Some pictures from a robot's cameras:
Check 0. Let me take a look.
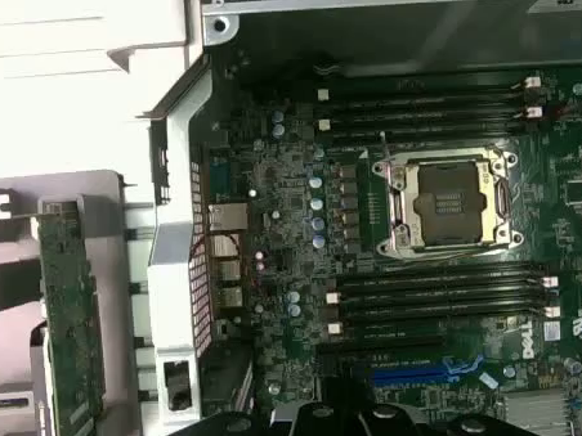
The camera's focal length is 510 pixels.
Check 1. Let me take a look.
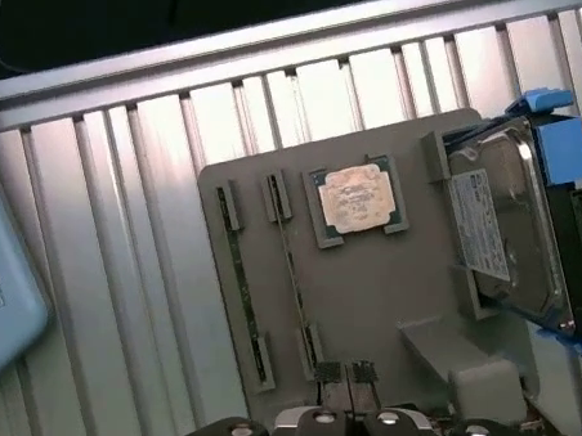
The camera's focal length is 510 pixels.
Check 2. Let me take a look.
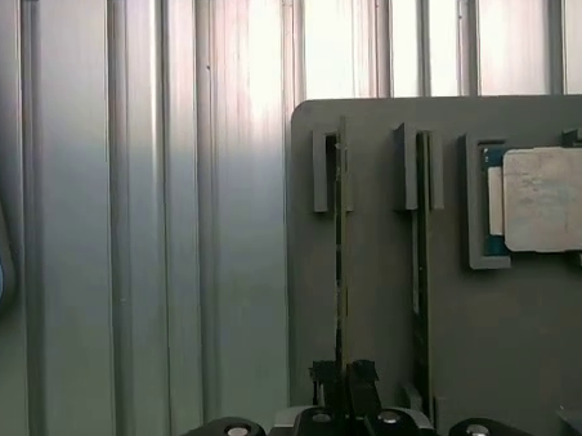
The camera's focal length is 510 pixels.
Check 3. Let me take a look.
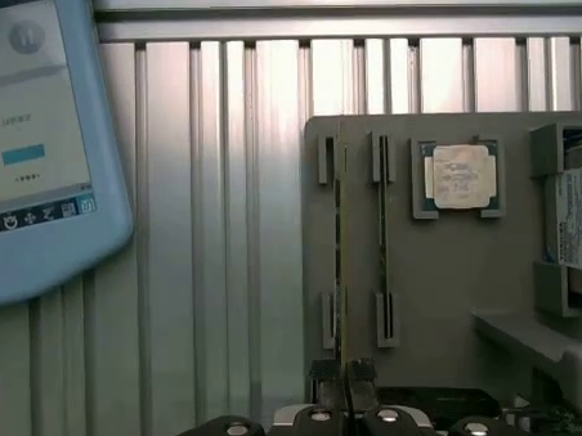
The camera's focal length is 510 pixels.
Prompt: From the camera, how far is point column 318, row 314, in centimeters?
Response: 36.1

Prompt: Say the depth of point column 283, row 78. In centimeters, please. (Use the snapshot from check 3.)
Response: 36.9

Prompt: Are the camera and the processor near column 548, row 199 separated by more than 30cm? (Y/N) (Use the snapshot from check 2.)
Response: N

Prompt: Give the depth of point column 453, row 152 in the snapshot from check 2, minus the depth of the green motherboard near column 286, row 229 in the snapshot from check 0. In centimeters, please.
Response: -13.7

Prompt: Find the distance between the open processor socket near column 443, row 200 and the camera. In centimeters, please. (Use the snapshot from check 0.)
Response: 34.9

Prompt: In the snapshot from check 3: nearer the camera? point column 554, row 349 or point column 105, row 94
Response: point column 554, row 349

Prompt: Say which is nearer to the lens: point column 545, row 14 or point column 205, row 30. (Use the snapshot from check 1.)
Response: point column 545, row 14

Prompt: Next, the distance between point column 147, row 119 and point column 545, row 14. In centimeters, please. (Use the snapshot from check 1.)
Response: 30.7

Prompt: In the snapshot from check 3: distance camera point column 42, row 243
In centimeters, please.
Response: 33.4

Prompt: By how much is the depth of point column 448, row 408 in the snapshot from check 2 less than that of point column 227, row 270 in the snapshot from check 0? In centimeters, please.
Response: 12.0

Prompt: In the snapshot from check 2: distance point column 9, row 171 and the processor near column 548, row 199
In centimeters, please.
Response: 23.6

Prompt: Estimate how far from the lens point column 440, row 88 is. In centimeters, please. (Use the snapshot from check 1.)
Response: 36.8

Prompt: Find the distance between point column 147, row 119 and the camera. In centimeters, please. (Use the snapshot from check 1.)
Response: 37.6

